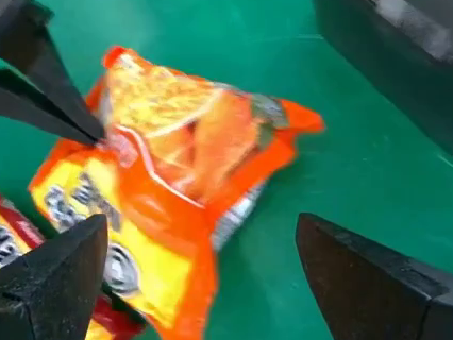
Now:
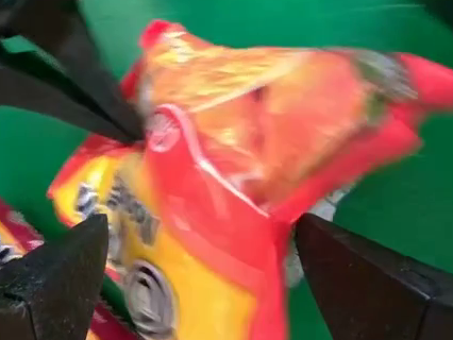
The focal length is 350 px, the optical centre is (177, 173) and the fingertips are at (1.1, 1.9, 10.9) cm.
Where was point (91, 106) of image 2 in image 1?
[60, 115]
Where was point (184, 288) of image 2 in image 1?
[144, 260]
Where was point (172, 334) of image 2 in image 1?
[138, 291]
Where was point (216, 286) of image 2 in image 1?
[166, 258]
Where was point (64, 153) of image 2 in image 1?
[42, 152]
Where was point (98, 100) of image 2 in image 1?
[65, 110]
